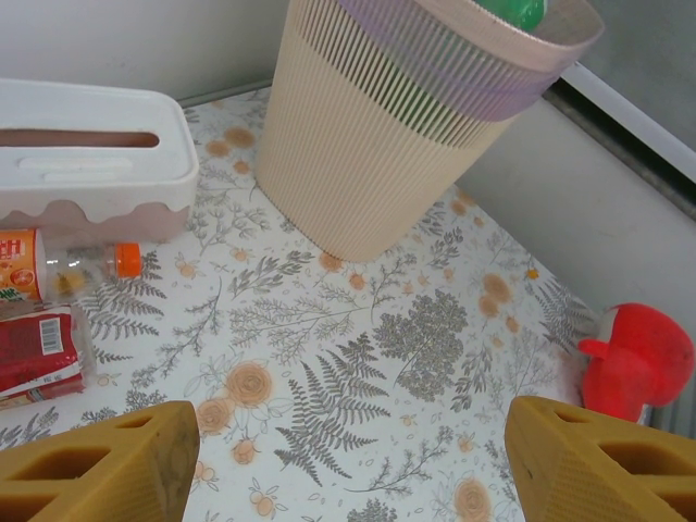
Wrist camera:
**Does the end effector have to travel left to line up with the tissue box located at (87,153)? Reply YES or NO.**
YES

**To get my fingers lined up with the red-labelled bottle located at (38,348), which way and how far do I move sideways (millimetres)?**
Looks like 206 millimetres left.

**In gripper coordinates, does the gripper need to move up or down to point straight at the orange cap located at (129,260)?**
Move the gripper down.

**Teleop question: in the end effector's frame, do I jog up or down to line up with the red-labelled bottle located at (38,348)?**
You'd move down.

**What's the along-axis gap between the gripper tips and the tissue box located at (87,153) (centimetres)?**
Roughly 28.4 centimetres.

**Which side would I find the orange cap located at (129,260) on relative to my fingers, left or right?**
The answer is left.

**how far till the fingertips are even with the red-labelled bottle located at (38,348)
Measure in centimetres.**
Estimated 15.8 centimetres.

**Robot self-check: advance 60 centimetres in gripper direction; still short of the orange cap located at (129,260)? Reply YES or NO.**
NO

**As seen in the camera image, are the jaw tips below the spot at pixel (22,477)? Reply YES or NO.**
NO.

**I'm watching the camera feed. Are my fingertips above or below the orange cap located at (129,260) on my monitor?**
In the 2D image, the fingertips are below the orange cap located at (129,260).

